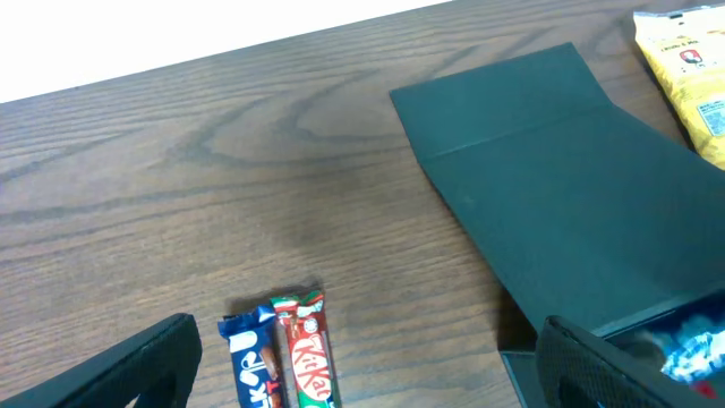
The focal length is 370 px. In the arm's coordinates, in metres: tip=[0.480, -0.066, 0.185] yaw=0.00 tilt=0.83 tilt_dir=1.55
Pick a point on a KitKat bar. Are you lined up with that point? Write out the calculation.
KitKat bar: pixel (308, 351)
Going straight down, the gripper lands at: (354, 344)
Error right in the image: about -0.032 m
Error up in the image: about -0.006 m
Image right, in the arm's axes = (cos(yaw), sin(yaw)) = (cos(0.00), sin(0.00)) = (1.000, 0.000)
Image up, in the arm's axes = (-sin(yaw), cos(yaw)) = (0.000, 1.000)
Move = error right * image right + error up * image up = -0.032 * (1.000, 0.000) + (-0.006) * (0.000, 1.000) = (-0.032, -0.006) m
Goal = tip + move = (0.480, -0.066) + (-0.032, -0.006) = (0.448, -0.072) m
Distance to move = sqrt((-0.032)^2 + (-0.006)^2) = 0.033 m
Lined up (within 0.02 m)? 0.033 >= 0.02, so no
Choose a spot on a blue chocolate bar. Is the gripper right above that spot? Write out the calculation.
Blue chocolate bar: pixel (255, 368)
Going straight down, the gripper lands at: (354, 344)
Error right in the image: about -0.067 m
Error up in the image: about -0.017 m
Image right, in the arm's axes = (cos(yaw), sin(yaw)) = (cos(0.00), sin(0.00)) = (1.000, 0.000)
Image up, in the arm's axes = (-sin(yaw), cos(yaw)) = (0.000, 1.000)
Move = error right * image right + error up * image up = -0.067 * (1.000, 0.000) + (-0.017) * (0.000, 1.000) = (-0.067, -0.017) m
Goal = tip + move = (0.480, -0.066) + (-0.067, -0.017) = (0.413, -0.083) m
Distance to move = sqrt((-0.067)^2 + (-0.017)^2) = 0.069 m
Lined up (within 0.02 m)? 0.069 >= 0.02, so no
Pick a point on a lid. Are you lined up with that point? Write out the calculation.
Lid: pixel (555, 170)
Going straight down, the gripper lands at: (354, 344)
Error right in the image: about 0.159 m
Error up in the image: about 0.132 m
Image right, in the arm's axes = (cos(yaw), sin(yaw)) = (cos(0.00), sin(0.00)) = (1.000, 0.000)
Image up, in the arm's axes = (-sin(yaw), cos(yaw)) = (0.000, 1.000)
Move = error right * image right + error up * image up = 0.159 * (1.000, 0.000) + 0.132 * (0.000, 1.000) = (0.159, 0.132) m
Goal = tip + move = (0.480, -0.066) + (0.159, 0.132) = (0.639, 0.066) m
Distance to move = sqrt(0.159^2 + 0.132^2) = 0.207 m
Lined up (within 0.02 m)? 0.207 >= 0.02, so no
